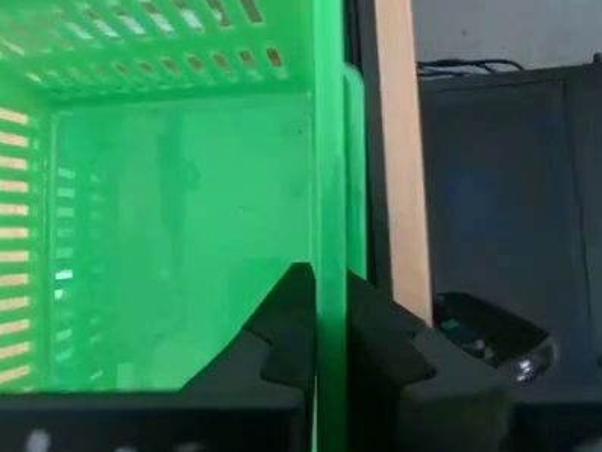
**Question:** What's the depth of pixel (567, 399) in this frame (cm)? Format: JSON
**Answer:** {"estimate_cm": 3.6}

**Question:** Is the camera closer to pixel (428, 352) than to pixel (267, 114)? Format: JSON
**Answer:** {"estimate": true}

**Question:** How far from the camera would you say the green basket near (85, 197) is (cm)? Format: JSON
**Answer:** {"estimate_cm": 16.7}

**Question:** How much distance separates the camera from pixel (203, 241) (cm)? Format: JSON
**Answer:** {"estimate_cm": 16.0}

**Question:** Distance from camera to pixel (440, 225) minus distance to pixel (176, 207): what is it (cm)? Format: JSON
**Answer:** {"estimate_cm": 40.0}

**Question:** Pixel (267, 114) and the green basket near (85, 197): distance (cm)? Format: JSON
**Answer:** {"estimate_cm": 7.1}

